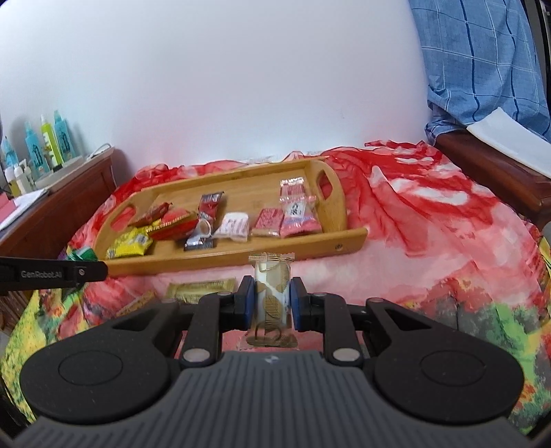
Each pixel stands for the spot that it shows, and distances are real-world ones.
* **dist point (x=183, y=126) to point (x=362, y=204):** 57.4 centimeters
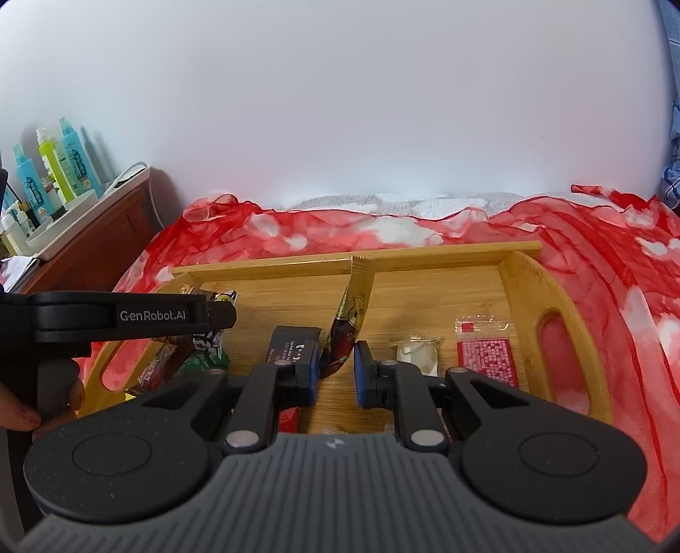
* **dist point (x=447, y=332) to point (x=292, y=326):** 11.3 centimeters
